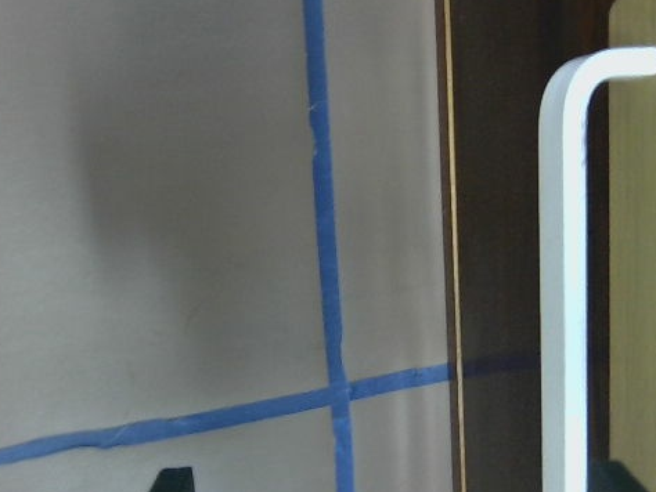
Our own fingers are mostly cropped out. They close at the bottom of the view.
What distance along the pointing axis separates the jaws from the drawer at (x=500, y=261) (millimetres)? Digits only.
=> 134
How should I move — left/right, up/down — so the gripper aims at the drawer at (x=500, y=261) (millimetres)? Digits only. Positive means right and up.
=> 60, 37
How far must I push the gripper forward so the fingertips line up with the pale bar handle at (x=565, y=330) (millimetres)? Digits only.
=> 28
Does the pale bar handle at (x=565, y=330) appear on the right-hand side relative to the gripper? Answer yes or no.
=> Yes
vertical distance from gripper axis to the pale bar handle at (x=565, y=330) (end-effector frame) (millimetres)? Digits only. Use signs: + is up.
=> 31
